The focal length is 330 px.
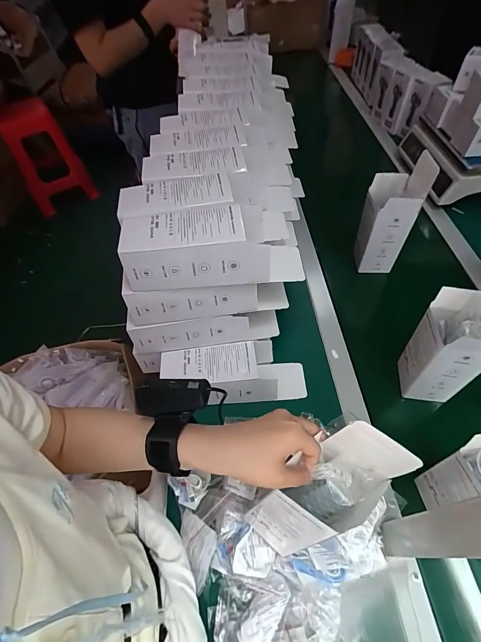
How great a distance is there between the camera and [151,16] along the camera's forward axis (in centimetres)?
97.2

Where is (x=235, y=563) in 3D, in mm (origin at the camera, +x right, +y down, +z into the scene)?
(-6, 301, 410)

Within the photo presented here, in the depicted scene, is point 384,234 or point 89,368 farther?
point 89,368

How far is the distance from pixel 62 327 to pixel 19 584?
2.161 metres

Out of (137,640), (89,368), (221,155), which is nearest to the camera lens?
(137,640)

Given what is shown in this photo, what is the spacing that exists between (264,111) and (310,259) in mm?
323

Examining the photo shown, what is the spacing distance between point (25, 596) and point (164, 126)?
0.656 m

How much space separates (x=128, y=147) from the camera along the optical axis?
1.294m

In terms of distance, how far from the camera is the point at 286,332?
2.350 ft

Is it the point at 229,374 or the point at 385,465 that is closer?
the point at 385,465

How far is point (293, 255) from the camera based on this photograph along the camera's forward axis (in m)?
0.479

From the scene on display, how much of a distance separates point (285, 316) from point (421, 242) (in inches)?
19.83

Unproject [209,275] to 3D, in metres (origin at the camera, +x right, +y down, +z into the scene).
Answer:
(-0.042, -0.062, 0.450)

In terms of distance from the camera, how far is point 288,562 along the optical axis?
430 mm

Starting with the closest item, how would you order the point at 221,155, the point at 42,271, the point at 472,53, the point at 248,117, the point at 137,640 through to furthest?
the point at 137,640 → the point at 221,155 → the point at 248,117 → the point at 472,53 → the point at 42,271

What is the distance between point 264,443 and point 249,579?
232mm

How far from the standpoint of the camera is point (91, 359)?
1.080 meters

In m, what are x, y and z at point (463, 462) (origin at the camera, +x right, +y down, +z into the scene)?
(0.255, 0.162, 0.377)

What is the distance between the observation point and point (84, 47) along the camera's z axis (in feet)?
3.243

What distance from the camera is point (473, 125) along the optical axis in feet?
2.351

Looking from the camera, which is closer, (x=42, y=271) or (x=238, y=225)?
(x=238, y=225)

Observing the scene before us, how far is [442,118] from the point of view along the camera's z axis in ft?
2.682

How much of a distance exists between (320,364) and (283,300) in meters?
0.259
